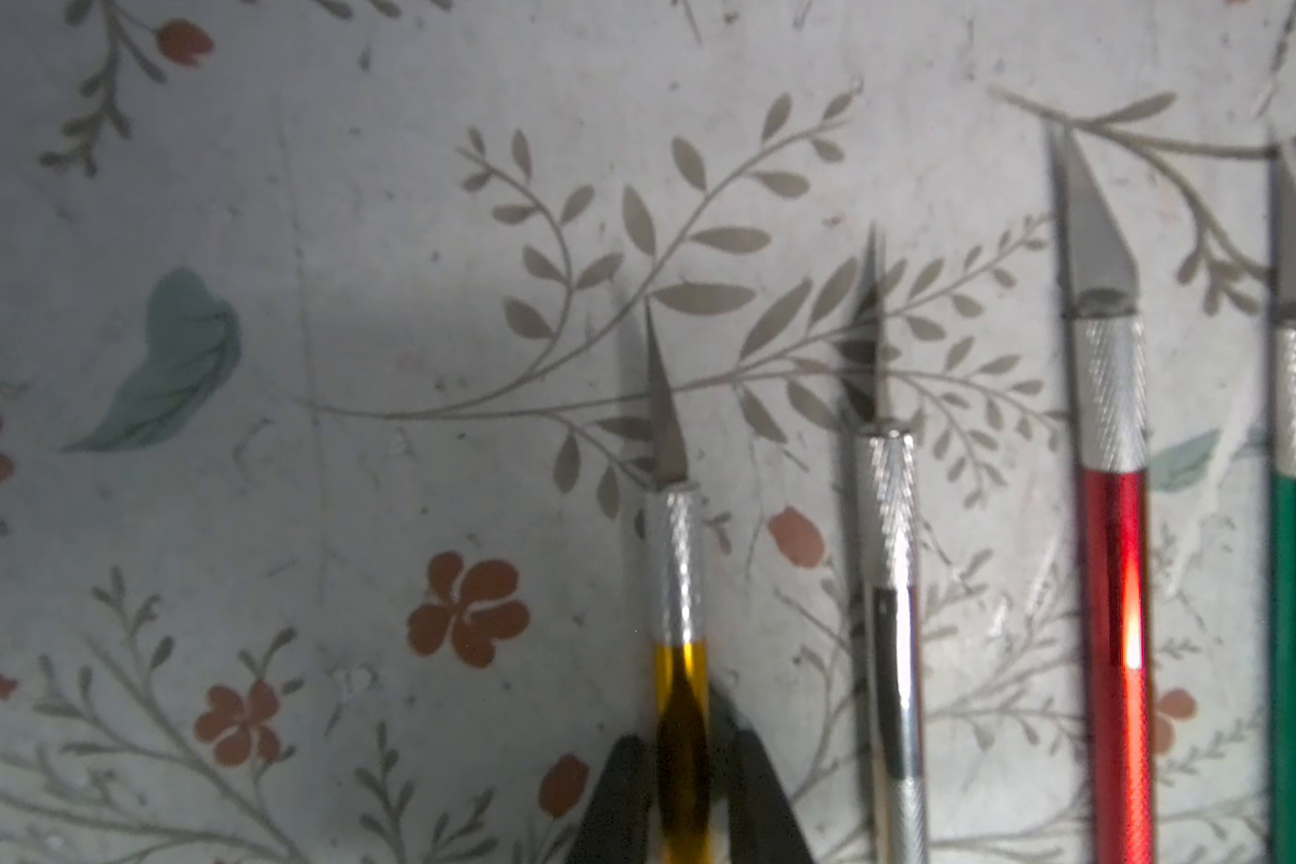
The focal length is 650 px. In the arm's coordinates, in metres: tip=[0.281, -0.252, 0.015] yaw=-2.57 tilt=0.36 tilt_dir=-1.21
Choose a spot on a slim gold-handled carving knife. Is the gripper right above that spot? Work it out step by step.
Slim gold-handled carving knife: pixel (674, 599)
Where the gripper would land: (680, 764)
Error right in the image ≈ 0.000 m
Error up in the image ≈ 0.024 m
Image right, in the arm's axes = (cos(yaw), sin(yaw)) = (cos(-2.57), sin(-2.57)) = (-0.841, -0.541)
Image up, in the arm's axes = (-sin(yaw), cos(yaw)) = (0.541, -0.841)
Move = error right · image right + error up · image up = 0.000 · (-0.841, -0.541) + 0.024 · (0.541, -0.841) = (0.013, -0.020) m
Goal = tip + move = (0.281, -0.252) + (0.013, -0.020) = (0.294, -0.272) m
Length of the move = √(0.013² + (-0.020)²) = 0.024 m
Lined up (within 0.02 m)? 0.024 ≥ 0.02, so no
